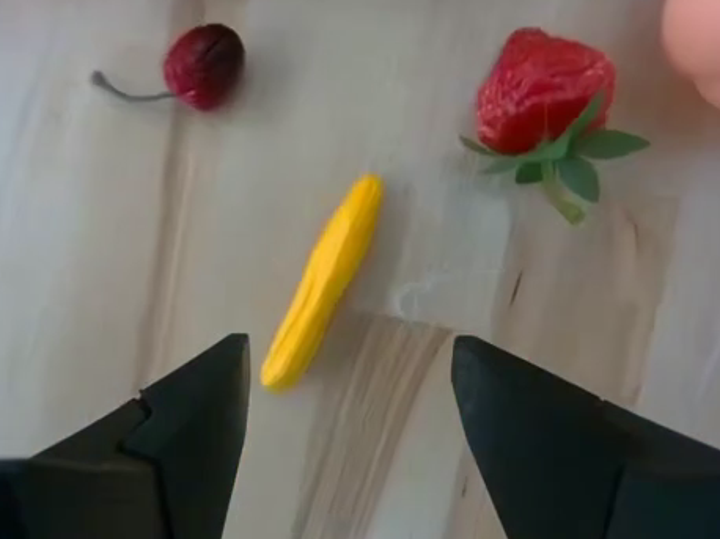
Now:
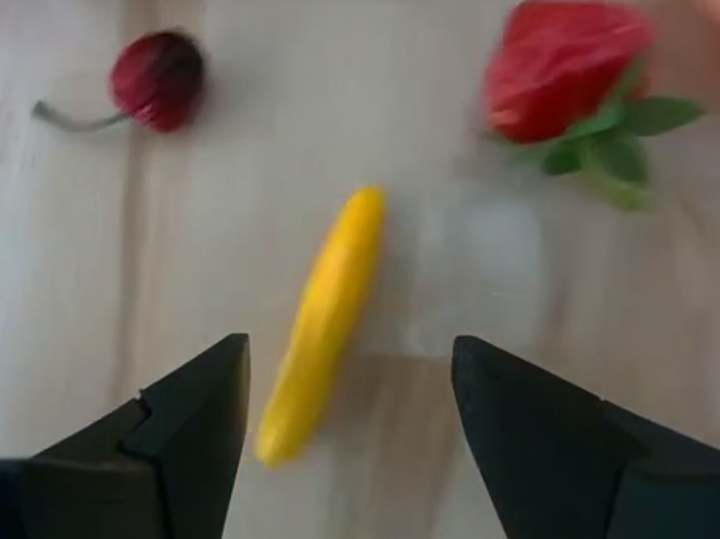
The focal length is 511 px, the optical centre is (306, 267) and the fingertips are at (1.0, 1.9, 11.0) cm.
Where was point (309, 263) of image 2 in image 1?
[316, 233]
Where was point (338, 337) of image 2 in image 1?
[334, 296]
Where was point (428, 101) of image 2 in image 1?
[428, 107]
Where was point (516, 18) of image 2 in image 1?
[509, 47]
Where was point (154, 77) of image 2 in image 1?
[201, 67]
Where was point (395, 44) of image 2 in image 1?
[407, 53]
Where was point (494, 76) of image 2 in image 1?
[484, 95]
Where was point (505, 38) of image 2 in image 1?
[498, 64]
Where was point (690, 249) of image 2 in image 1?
[628, 253]
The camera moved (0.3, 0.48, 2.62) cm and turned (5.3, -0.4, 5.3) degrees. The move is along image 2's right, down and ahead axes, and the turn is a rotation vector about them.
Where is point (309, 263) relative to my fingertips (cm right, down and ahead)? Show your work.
Same point in image 1: (316, 233)
Lens distortion: small
With the camera's turn undone = (316, 233) rotated by (-5.3, 0.4, -5.3) degrees = (319, 279)
Parallax in y = 279 - 263 = 16 px
Pixels from centre = 279 - 267 = 12 px
Depth = (focal length * move down - pixels from centre * move ahead) / parallax = (511 * 0.48 - 12 * 2.62) / 16 = (245.28 - 31.44) / 16 = 213.84 / 16 = 13.4 cm
Right of the camera = (x - centre x) * depth / focal length = (309 - 306) * 13.4 / 511 = 0.1 cm
Down from the camera = (y - centre y) * depth / focal length = (263 - 267) * 13.4 / 511 = -0.1 cm
From the fingertips = (right, down, depth) - fingertips = (0.1, -0.1, 13.4) - (1.0, 1.9, 11.0) = (-0.9, -2.0, 2.4) cm
Would closing now pinch that exact spot? no
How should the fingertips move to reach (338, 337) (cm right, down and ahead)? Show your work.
Same point in image 1: (334, 296)
Lens distortion: small
With the camera's turn undone = (334, 296) rotated by (-5.3, 0.4, -5.3) degrees = (343, 341)
Parallax in x = 343 - 338 = 5 px, too small to triangulate
Estimated depth ~ 11.4 cm
Right of the camera = (x - centre x) * depth / focal length = (338 - 306) * 11.4 / 511 = 0.7 cm
Down from the camera = (y - centre y) * depth / focal length = (337 - 267) * 11.4 / 511 = 1.6 cm
From the fingertips = (right, down, depth) - fingertips = (0.7, 1.6, 11.4) - (1.0, 1.9, 11.0) = (-0.3, -0.3, 0.4) cm
Would closing now pinch that exact spot? maybe
